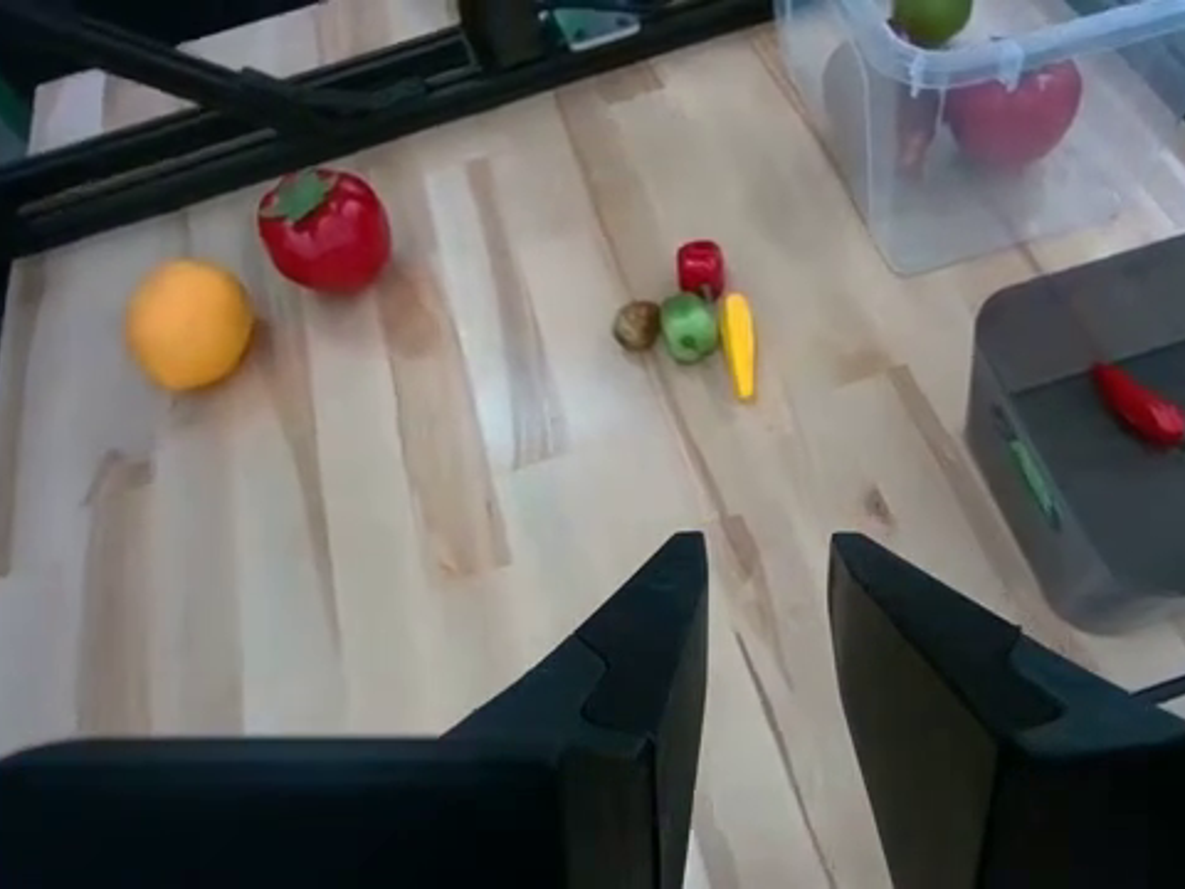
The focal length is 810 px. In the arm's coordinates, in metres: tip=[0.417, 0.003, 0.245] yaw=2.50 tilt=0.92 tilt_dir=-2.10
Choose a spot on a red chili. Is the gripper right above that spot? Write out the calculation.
Red chili: pixel (1139, 401)
Going straight down, the gripper lands at: (824, 811)
Offset right in the picture ≈ 0.158 m
Offset up in the picture ≈ 0.171 m
Picture right, in the arm's axes = (cos(yaw), sin(yaw)) = (cos(2.50), sin(2.50)) = (-0.801, 0.598)
Picture up, in the arm's axes = (-sin(yaw), cos(yaw)) = (-0.598, -0.801)
Move = offset right × picture right + offset up × picture up = 0.158 × (-0.801, 0.598) + 0.171 × (-0.598, -0.801) = (-0.229, -0.042) m
Goal = tip + move = (0.417, 0.003) + (-0.229, -0.042) = (0.188, -0.039) m
Length of the move = √((-0.229)² + (-0.042)²) = 0.233 m
Lined up (within 0.02 m)? 0.233 ≥ 0.02, so no
